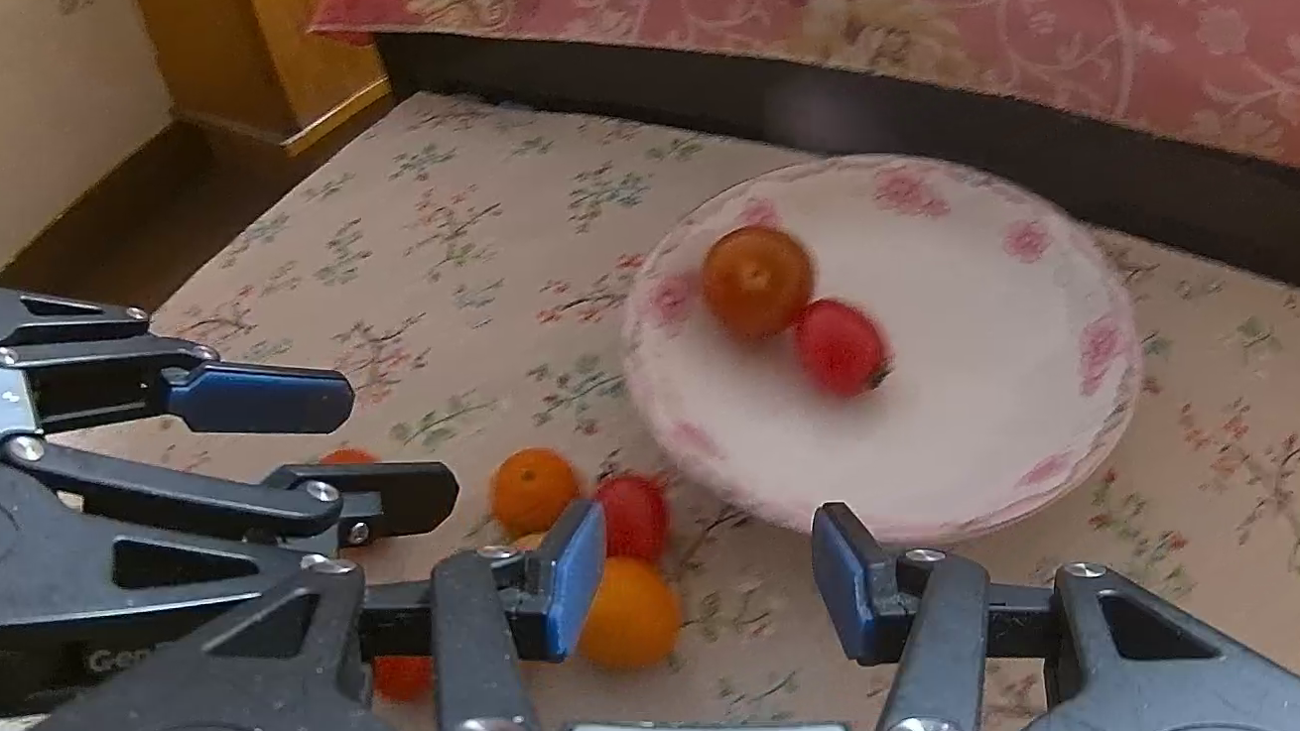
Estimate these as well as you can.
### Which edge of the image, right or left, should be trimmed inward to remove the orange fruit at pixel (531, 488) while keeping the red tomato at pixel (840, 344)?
Left

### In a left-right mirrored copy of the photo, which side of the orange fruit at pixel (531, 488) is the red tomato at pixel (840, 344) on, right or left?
Left

